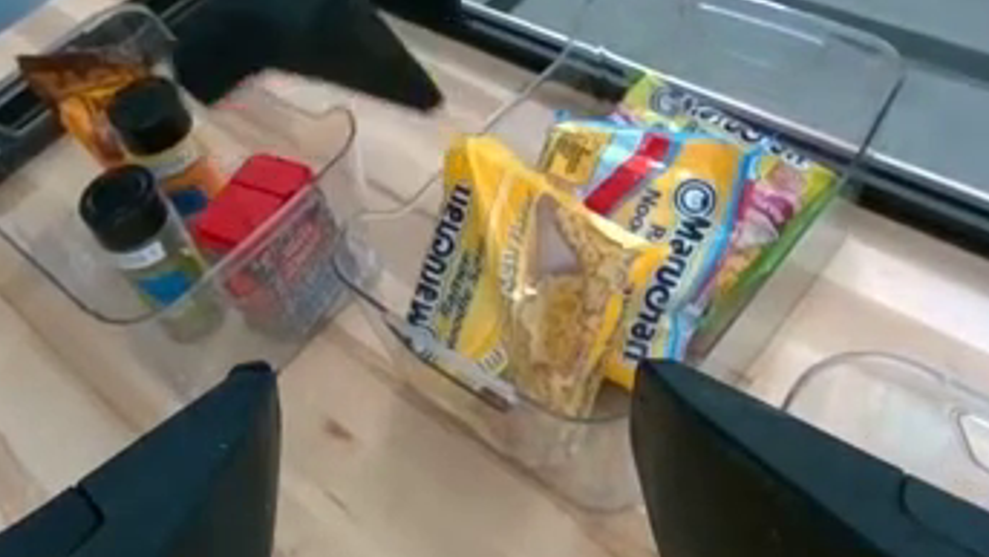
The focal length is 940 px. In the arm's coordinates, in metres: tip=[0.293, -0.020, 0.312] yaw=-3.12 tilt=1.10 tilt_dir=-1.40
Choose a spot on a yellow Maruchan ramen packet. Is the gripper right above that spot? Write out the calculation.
Yellow Maruchan ramen packet: at (537, 272)
Spot straight below the gripper: below the image
Offset right in the image ≈ -0.012 m
Offset up in the image ≈ 0.210 m
Image right, in the arm's axes = (cos(yaw), sin(yaw)) = (cos(-3.12), sin(-3.12)) = (-1.000, -0.022)
Image up, in the arm's axes = (-sin(yaw), cos(yaw)) = (0.022, -1.000)
Move = offset right × image right + offset up × image up = -0.012 × (-1.000, -0.022) + 0.210 × (0.022, -1.000) = (0.017, -0.210) m
Target = tip + move = (0.293, -0.020) + (0.017, -0.210) = (0.310, -0.230) m
Length of the move = √(0.017² + (-0.210)²) = 0.211 m
Lined up (within 0.02 m)? 0.211 ≥ 0.02, so no
